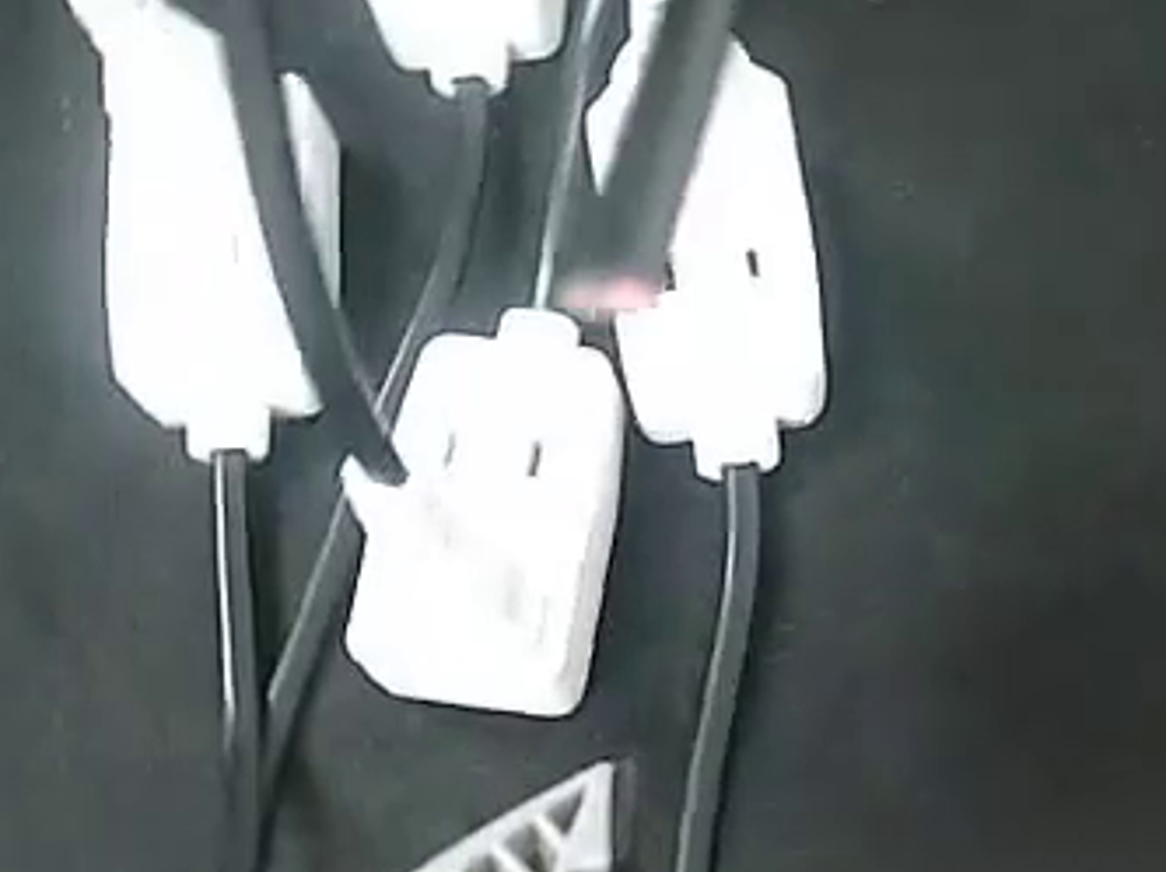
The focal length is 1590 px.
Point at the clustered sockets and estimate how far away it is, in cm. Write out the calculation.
Pixel: (488, 499)
Edges: (453, 706), (501, 321)
Apparent size = √((501 - 453)² + (706 - 321)²) = 388 px
Real size ≈ 5.6 cm
Depth = focal length · real size / apparent size = 1590 · 5.6 / 388 = 22.9 cm
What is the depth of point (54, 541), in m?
0.236
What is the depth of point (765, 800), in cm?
21.6
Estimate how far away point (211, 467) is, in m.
0.237
